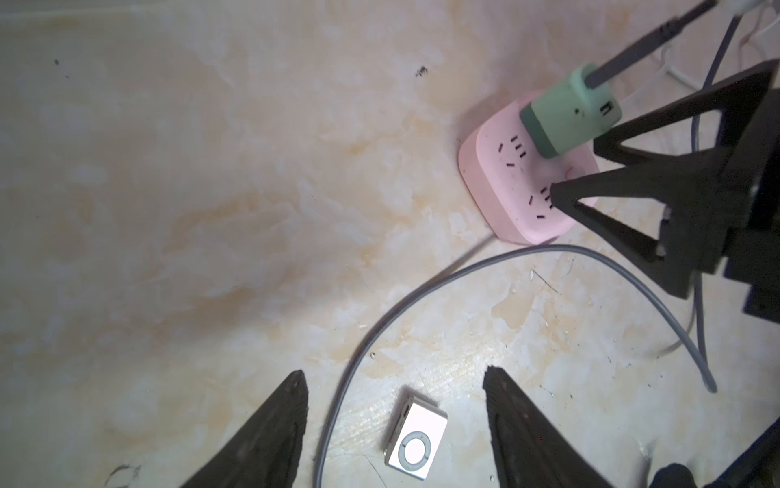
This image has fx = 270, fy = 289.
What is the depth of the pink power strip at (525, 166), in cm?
19.1
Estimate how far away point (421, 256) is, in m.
0.201
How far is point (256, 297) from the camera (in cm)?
16.8
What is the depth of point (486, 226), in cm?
21.9
